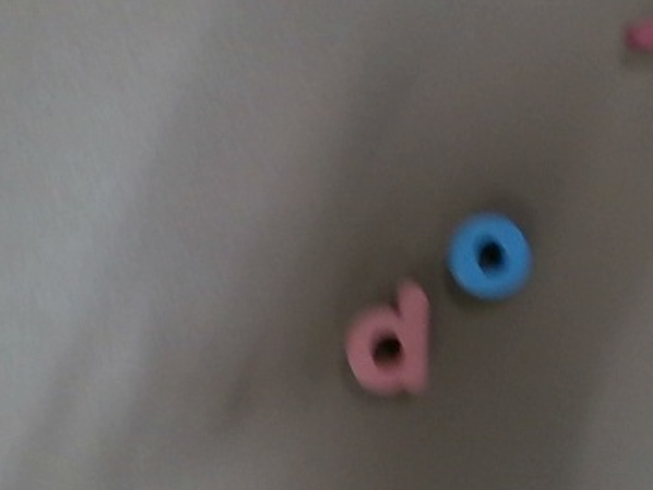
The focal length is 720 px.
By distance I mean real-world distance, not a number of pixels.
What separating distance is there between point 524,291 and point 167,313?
11.6 cm

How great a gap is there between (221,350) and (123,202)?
54mm

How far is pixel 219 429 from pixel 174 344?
3.1 centimetres

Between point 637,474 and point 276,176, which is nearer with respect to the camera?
point 276,176

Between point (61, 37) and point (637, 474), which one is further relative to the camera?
point (637, 474)

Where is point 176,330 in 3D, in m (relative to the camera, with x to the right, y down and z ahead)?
(-0.046, 0.026, 0.224)

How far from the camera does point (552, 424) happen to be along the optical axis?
24.0cm

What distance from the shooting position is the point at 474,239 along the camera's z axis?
22.6 cm

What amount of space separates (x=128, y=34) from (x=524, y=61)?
0.403 ft

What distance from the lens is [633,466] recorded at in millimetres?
244

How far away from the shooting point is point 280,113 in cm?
22.3

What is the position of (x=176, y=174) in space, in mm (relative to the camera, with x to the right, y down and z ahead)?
(-45, -21, 221)

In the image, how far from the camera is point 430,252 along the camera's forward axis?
0.759 ft

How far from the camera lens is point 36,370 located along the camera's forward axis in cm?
22.0

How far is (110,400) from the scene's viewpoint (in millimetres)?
223

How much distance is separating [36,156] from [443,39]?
5.04 inches

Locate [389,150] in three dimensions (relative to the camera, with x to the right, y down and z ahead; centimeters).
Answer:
(2.0, -3.0, 22.8)

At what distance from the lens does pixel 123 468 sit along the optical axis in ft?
0.74

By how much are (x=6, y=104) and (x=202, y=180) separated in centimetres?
5.9

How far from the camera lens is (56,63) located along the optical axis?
0.21m
